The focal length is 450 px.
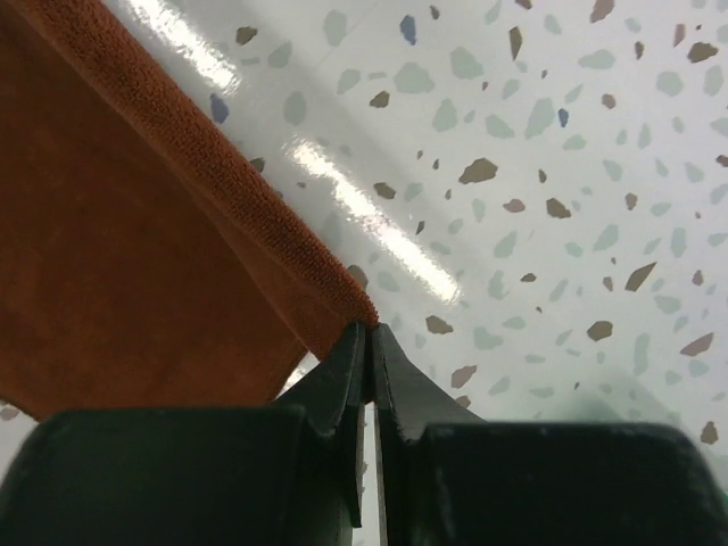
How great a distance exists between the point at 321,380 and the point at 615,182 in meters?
0.272

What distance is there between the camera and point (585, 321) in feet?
0.999

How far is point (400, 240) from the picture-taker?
0.277 metres

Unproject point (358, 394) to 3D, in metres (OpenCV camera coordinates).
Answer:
(-0.003, 0.024, 0.095)

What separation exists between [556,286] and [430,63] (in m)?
0.162

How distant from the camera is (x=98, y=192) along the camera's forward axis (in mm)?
216

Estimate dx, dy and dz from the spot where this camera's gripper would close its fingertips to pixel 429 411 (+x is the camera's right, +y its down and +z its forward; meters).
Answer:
(0.011, 0.005, -0.072)

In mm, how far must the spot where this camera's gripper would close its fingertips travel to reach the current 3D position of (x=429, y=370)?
157

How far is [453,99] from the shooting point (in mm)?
266

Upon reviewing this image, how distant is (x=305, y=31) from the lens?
24.9 cm

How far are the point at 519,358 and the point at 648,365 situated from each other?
100 mm

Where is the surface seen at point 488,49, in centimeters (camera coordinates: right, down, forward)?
(6.9, -13.7, 26.4)

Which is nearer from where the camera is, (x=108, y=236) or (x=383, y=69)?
(x=108, y=236)

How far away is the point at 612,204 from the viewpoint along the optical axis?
29.2cm

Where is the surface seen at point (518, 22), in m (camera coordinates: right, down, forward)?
(0.086, -0.153, 0.263)

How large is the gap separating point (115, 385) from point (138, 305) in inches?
2.34

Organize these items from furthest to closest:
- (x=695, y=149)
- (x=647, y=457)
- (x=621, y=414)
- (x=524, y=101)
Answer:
(x=621, y=414), (x=695, y=149), (x=524, y=101), (x=647, y=457)

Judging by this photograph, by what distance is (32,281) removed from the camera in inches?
9.45

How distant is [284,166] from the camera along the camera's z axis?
0.260 meters

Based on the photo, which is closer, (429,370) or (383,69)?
(383,69)

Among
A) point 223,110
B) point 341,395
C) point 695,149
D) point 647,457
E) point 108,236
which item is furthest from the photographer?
point 695,149

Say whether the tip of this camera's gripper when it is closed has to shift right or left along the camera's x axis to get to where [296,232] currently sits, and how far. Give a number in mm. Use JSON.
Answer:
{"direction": "left", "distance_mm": 21}

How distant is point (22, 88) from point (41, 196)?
0.053 metres

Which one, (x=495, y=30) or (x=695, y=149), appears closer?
(x=495, y=30)

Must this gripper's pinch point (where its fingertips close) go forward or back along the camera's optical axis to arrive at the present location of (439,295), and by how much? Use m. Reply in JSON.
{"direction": "forward", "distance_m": 0.138}

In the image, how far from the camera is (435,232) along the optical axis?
0.917 feet

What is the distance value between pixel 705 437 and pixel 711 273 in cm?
12.7
